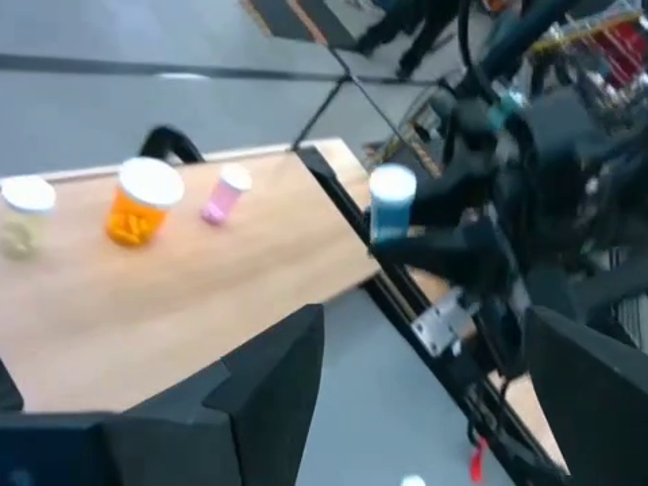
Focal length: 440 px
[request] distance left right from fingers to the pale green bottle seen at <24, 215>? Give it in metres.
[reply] 0.240 metres to the left, more or less.
